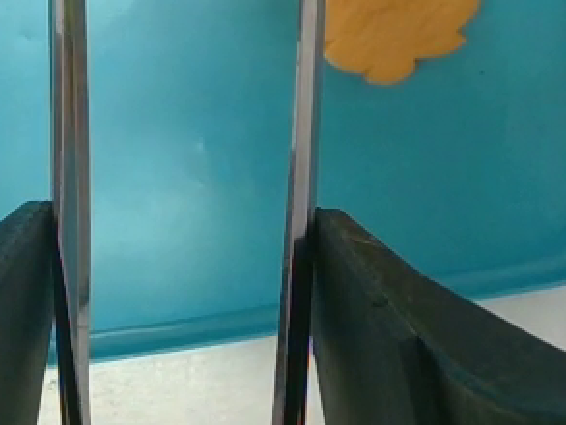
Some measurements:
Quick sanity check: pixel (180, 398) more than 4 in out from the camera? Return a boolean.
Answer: true
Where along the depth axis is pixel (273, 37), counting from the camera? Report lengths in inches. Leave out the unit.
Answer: 8.8
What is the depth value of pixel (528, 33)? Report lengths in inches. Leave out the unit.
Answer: 8.9
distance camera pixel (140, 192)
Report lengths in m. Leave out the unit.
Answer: 0.236
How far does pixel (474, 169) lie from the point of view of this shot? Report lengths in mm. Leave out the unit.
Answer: 237
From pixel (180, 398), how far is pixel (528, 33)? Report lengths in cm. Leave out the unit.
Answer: 14.3
